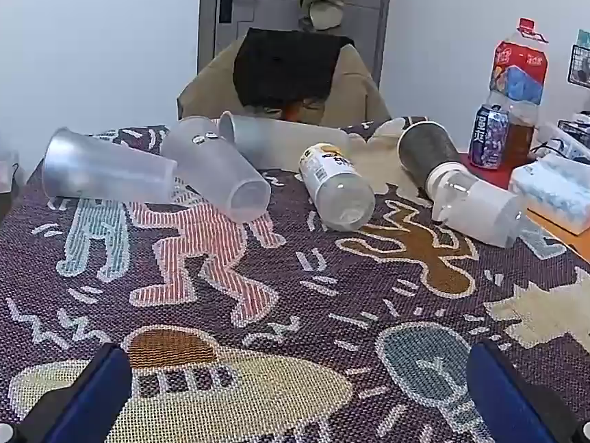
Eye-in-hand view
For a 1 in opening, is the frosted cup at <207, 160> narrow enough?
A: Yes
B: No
B
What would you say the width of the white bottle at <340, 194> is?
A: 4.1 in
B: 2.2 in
B
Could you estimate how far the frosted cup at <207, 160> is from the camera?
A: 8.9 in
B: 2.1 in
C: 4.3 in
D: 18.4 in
D
